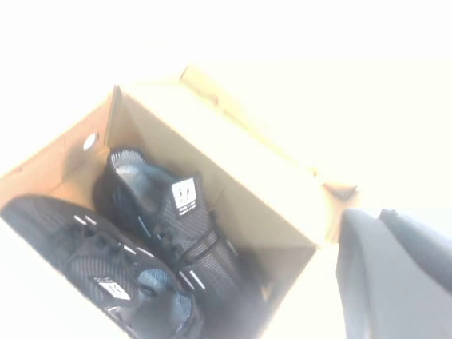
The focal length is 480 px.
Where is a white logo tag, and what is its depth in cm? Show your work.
Position in the image: (184, 194)
Edges: (182, 182), (189, 210)
Size in pixels = sqrt((189 - 182)^2 + (210 - 182)^2) = 29 px
Real size ≈ 3.5 cm
Depth = focal length * real size / size in pixels = 480 * 3.5 / 29 = 57.9 cm
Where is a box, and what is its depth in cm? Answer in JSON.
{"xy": [277, 214], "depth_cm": 56.1}
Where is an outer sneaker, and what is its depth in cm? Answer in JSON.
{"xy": [129, 283], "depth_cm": 50.9}
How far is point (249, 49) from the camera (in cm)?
69.6
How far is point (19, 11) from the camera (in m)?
0.823
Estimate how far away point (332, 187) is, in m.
0.687
